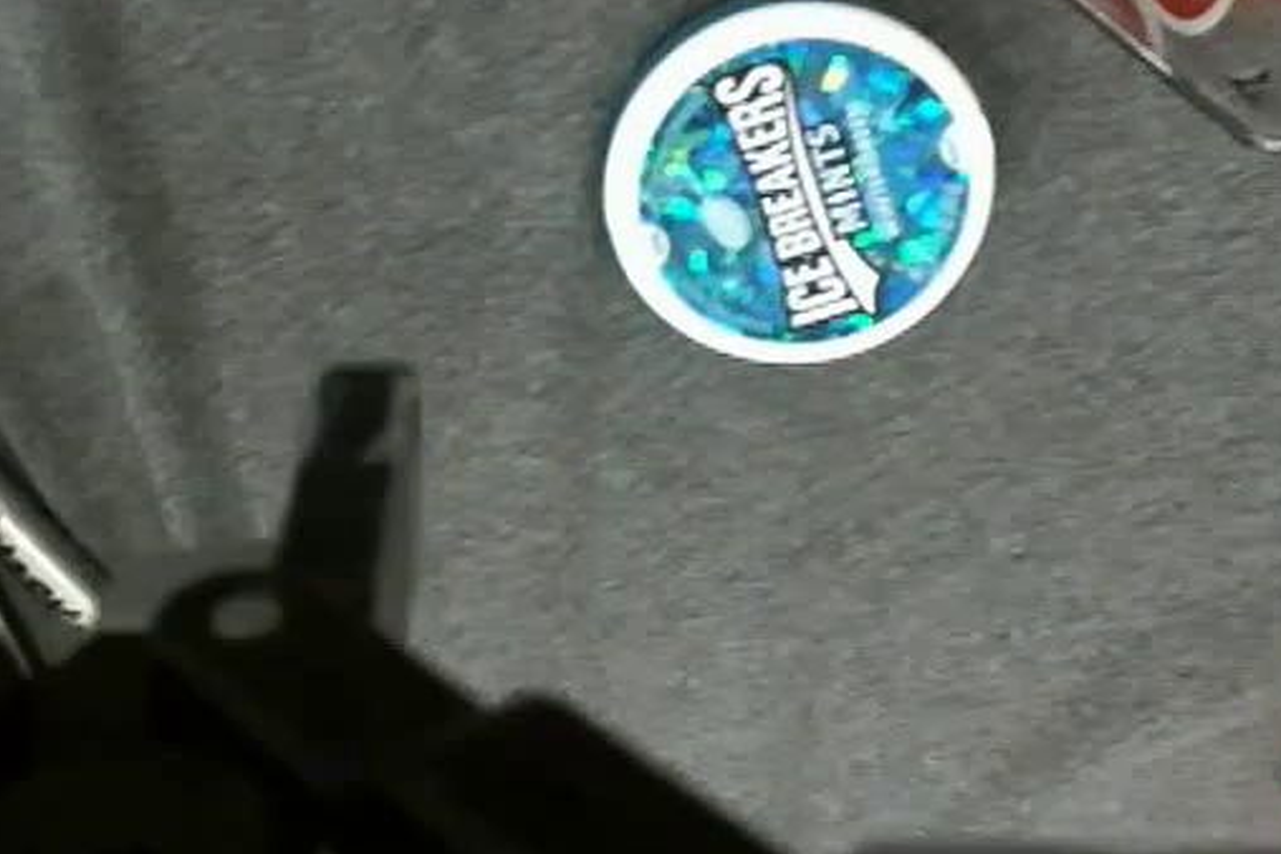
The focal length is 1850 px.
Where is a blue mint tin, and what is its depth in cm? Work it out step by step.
Location: (804, 137)
Endpoints: (605, 179), (991, 179)
Size in the image = 991 − 605 = 386 px
Physical size ≈ 7.8 cm
Distance from the camera = focal length × physical size ÷ size in the image = 1850 × 7.8 ÷ 386 = 37.4 cm
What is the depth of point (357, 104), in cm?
38.7
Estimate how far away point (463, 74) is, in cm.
38.5
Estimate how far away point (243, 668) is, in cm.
10.9
